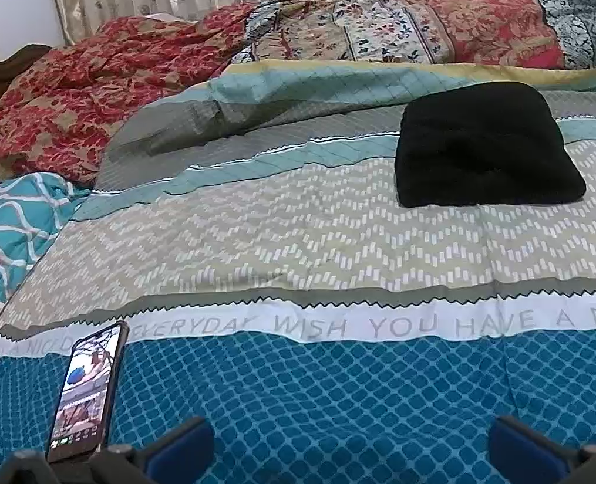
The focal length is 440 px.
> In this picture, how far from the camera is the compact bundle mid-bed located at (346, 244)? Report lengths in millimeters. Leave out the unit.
436
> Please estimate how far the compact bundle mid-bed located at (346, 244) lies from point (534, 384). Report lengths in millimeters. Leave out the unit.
237
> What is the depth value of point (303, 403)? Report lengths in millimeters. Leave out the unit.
279
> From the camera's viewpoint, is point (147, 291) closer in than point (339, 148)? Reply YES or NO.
YES.
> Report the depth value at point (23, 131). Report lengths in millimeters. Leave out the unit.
852
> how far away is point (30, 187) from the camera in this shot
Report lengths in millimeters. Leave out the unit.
767
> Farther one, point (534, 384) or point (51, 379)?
point (51, 379)
